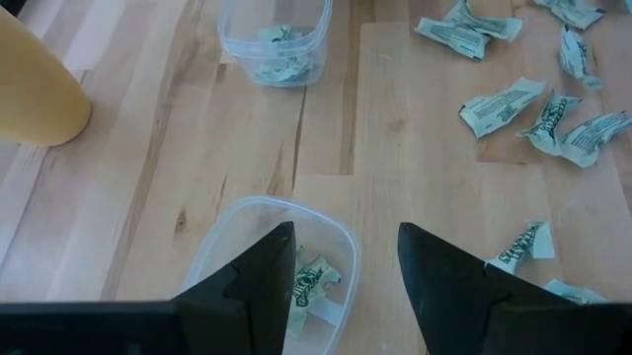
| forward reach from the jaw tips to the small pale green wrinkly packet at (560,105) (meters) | 0.13 |
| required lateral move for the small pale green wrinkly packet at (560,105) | right |
